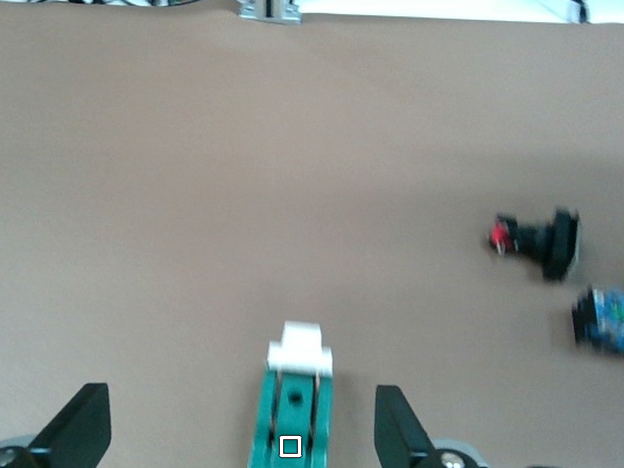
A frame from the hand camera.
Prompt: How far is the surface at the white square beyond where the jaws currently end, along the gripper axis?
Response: 75 millimetres

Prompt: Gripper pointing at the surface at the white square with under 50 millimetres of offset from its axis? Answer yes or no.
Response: No

